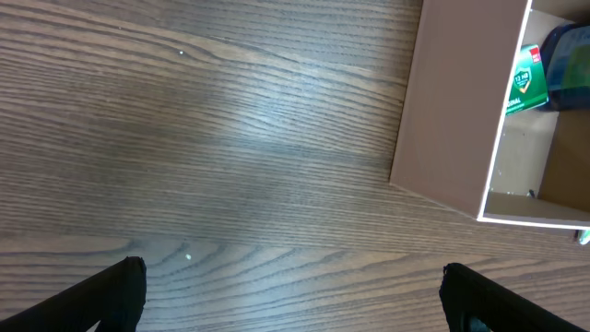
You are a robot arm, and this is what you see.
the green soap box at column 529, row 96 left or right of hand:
right
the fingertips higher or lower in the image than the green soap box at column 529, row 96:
lower
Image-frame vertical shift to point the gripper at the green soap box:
up
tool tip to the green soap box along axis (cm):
19.5
